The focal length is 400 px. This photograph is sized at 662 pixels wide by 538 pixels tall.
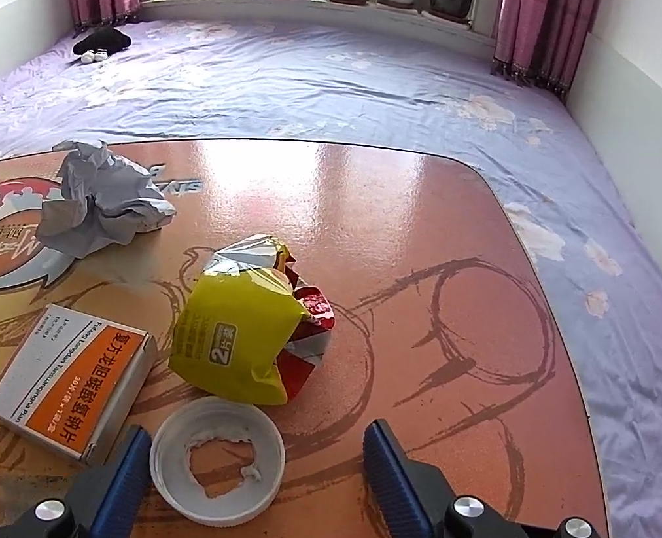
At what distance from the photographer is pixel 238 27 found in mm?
1386

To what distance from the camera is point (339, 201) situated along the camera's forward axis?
218 millimetres

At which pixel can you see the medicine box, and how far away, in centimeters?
(73, 381), 10.5 centimeters

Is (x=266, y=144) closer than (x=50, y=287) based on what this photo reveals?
No

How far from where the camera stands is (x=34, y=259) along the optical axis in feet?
0.54

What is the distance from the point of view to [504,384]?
145 mm

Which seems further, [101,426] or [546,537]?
[101,426]

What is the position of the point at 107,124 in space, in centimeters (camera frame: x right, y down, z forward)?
(-51.1, -36.9, 81.4)

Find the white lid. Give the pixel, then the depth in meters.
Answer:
(218,459), 0.111 meters

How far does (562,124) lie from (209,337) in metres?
1.35

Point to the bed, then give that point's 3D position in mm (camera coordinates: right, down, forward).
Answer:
(328, 72), at (12, -583, 1098)

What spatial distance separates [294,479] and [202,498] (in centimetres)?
2.9

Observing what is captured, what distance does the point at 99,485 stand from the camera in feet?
0.23

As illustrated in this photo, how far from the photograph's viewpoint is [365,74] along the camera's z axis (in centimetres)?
112.2

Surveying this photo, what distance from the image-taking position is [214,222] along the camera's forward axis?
0.20 meters

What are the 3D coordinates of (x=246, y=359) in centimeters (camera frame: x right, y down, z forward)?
(-2.4, 2.6, 11.2)

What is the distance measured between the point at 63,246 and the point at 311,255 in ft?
0.39

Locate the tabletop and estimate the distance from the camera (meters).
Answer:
(394, 263), 0.186 meters

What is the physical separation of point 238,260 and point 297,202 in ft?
0.27

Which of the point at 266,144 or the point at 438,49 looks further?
the point at 438,49

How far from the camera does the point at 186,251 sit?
0.584ft
